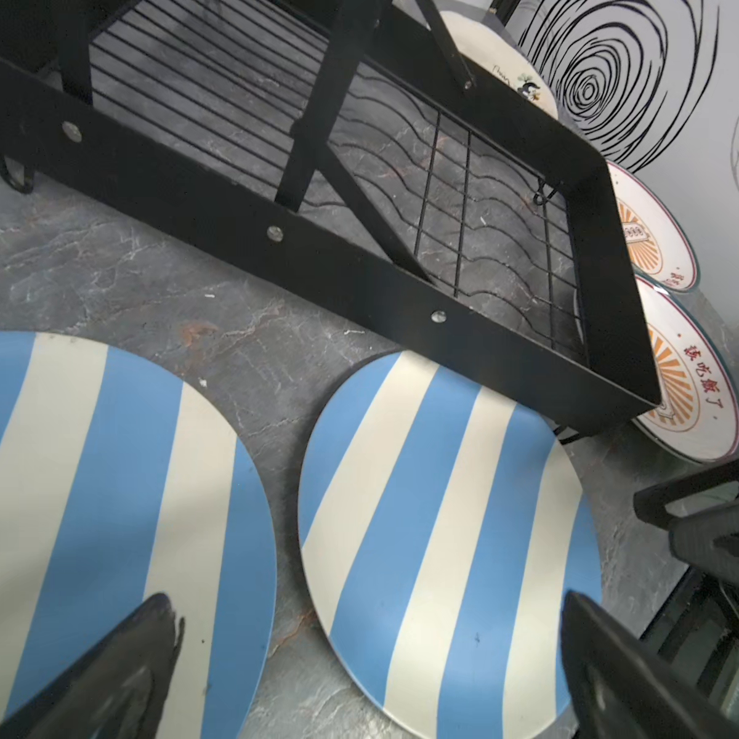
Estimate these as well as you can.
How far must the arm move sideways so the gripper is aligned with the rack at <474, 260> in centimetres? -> Right by 8.6 cm
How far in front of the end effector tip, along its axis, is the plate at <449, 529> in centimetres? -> Approximately 11.9 cm
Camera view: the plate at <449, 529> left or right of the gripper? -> Right
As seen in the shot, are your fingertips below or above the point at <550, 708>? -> Above
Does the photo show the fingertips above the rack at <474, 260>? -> No
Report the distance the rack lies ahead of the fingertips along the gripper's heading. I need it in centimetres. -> Approximately 27.0 cm
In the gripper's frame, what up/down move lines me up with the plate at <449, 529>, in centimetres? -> Down by 9.9 cm
